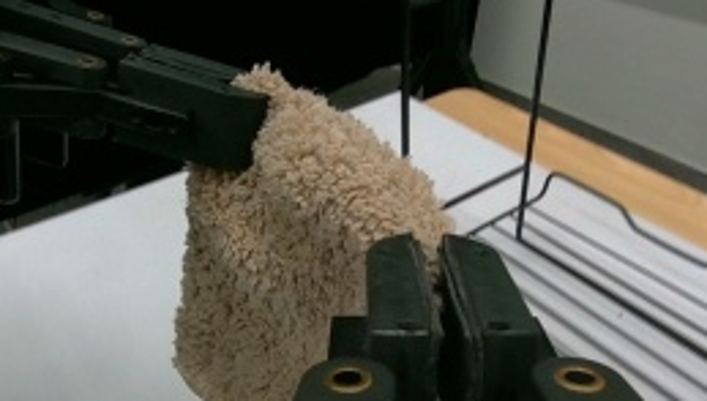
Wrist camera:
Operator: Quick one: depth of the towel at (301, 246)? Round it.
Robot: ~16 cm
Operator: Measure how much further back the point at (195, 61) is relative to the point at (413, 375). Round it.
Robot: ~10 cm
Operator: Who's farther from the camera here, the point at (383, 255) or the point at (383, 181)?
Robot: the point at (383, 181)
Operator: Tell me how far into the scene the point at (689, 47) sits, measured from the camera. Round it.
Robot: ~136 cm
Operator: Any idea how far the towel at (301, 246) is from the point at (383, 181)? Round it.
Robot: ~3 cm
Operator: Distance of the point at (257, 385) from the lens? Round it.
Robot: ~18 cm
